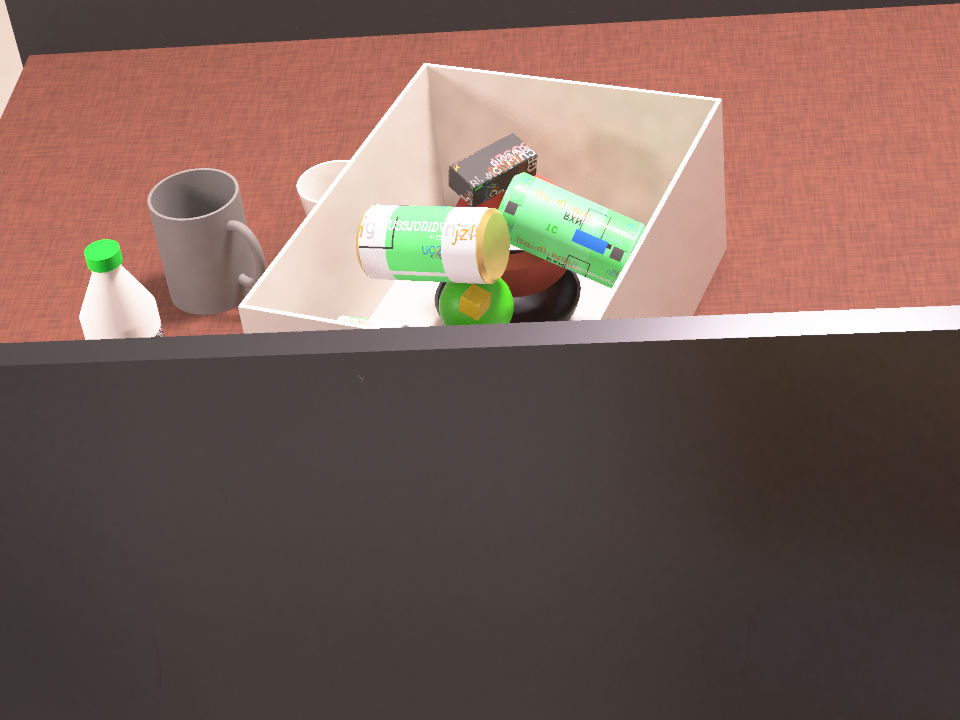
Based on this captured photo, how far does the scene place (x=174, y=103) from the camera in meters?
2.321

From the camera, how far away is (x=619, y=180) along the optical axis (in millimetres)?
1995

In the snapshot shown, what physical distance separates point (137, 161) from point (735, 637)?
1.205m

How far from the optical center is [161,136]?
2269mm

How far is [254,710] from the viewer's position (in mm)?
1285

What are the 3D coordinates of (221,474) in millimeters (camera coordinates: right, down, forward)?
(-146, 65, 1160)

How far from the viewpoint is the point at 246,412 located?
3.705ft

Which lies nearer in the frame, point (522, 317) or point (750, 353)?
point (750, 353)

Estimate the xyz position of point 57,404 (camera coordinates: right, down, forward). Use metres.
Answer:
(-0.233, 0.025, 1.135)

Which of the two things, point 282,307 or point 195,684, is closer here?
point 195,684

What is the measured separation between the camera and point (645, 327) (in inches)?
42.87

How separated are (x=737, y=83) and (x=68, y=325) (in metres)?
0.765

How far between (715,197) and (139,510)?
0.891 meters

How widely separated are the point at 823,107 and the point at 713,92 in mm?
122

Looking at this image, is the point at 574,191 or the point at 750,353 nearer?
the point at 750,353

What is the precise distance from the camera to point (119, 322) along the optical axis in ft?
5.729

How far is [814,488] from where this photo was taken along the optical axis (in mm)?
1137
